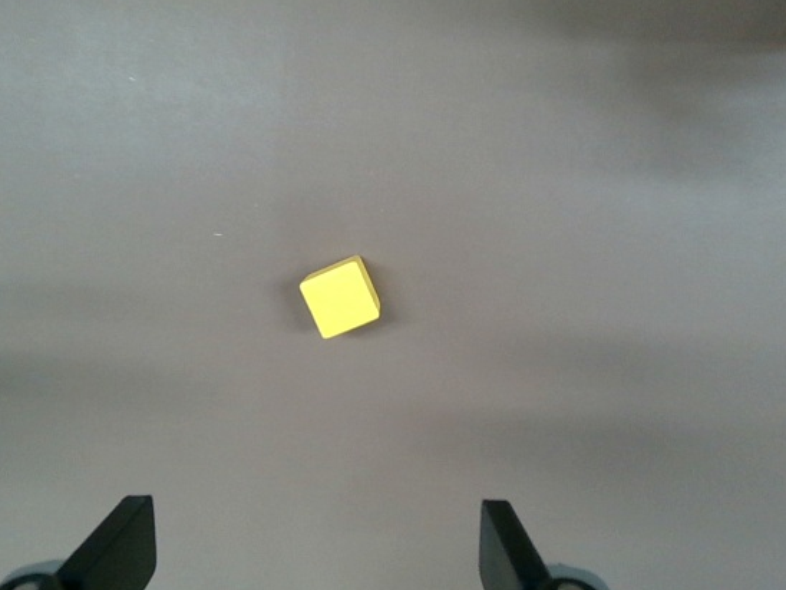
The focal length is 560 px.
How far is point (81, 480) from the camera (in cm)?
54.0
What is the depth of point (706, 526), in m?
0.512
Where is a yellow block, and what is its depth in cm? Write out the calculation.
Pixel: (342, 297)
Edges: (328, 267), (354, 328)
Span in the image = sqrt((354 - 328)^2 + (328 - 267)^2) = 66 px
True span: about 5.2 cm
Distance from the camera = focal length * true span / span in the image = 560 * 5.2 / 66 = 44.1 cm
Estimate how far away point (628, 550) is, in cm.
52.2
